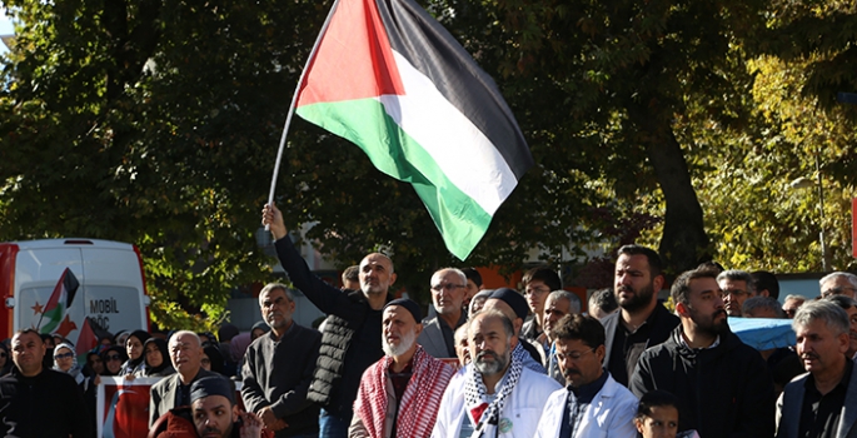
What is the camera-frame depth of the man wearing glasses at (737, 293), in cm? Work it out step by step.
Edge pixels: (735, 269), (735, 316)
Actual size across the view ≈ 34.3 cm
Size in pixels = 316 − 269 = 47 px
Focal length ≈ 2270 px
Depth = focal length × actual size ÷ size in pixels = 2270 × 34.3 ÷ 47 = 1656.6 cm
